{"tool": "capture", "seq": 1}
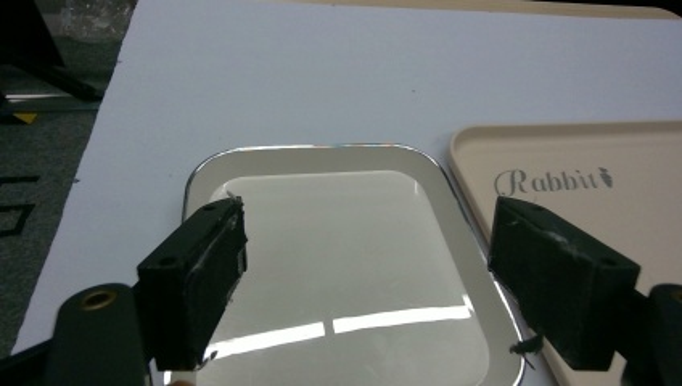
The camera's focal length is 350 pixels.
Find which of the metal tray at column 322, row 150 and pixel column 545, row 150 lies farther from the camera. pixel column 545, row 150
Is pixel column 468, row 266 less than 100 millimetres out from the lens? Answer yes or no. no
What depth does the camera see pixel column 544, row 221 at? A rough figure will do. about 83 millimetres
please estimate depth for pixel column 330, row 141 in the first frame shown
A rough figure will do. about 238 millimetres
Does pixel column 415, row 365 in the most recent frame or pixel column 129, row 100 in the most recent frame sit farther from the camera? pixel column 129, row 100 in the most recent frame
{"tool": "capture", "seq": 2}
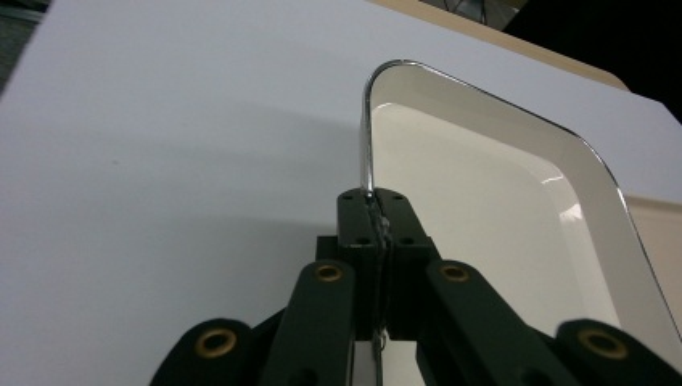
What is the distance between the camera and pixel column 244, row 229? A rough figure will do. about 171 millimetres
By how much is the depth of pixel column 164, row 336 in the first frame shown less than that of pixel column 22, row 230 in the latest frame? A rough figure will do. 69 millimetres
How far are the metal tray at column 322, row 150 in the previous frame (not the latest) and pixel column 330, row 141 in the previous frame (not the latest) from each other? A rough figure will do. about 20 millimetres
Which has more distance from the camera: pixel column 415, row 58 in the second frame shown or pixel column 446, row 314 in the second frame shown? pixel column 415, row 58 in the second frame shown
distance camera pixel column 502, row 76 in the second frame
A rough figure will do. about 396 millimetres
